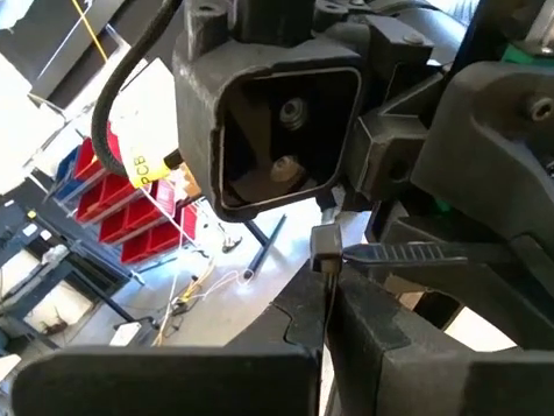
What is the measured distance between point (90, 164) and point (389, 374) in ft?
12.948

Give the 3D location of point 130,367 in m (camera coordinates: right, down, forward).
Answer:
(-0.014, 0.015, 0.036)

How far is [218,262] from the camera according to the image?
3560 mm

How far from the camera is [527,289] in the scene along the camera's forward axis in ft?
0.328

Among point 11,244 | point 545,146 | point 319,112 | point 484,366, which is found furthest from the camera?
point 11,244

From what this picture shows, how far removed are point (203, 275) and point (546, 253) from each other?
3593 mm

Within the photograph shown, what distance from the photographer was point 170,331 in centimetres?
306.7

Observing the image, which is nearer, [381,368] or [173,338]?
[381,368]

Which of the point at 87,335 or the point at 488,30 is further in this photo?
the point at 87,335

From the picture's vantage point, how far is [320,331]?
6.5cm

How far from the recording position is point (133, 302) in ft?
13.224

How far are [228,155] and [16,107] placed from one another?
4378 mm

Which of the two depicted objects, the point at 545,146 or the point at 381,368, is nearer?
the point at 381,368

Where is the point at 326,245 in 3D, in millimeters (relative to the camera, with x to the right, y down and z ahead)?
(13, 10, 97)

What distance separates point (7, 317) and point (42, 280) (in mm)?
306

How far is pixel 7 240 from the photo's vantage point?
107.86 inches

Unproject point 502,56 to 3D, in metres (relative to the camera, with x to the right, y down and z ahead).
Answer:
(0.065, -0.044, 0.106)

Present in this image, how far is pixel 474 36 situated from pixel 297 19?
0.167 feet

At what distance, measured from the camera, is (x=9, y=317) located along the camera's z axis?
2605 mm

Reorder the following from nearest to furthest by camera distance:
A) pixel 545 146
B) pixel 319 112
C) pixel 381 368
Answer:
1. pixel 381 368
2. pixel 545 146
3. pixel 319 112

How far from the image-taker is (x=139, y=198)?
3677 millimetres

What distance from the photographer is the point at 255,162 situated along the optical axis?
0.407 ft

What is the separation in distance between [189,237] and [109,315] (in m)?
1.108
